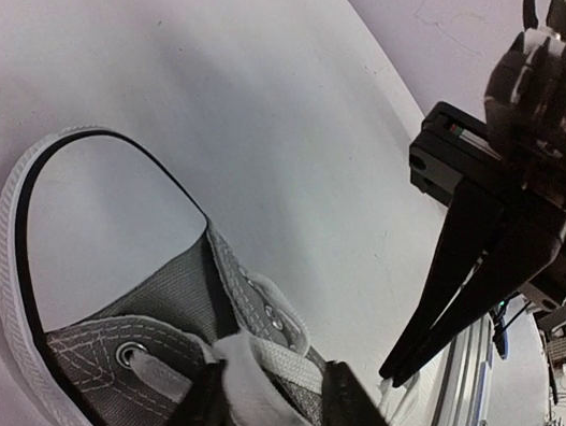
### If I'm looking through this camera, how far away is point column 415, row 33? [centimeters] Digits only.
57.0

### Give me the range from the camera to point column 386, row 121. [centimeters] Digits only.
43.6

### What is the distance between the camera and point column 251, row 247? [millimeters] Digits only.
198

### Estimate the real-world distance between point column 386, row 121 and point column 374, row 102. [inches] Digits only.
1.1

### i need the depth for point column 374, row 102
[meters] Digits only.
0.430

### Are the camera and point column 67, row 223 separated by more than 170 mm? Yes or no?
no

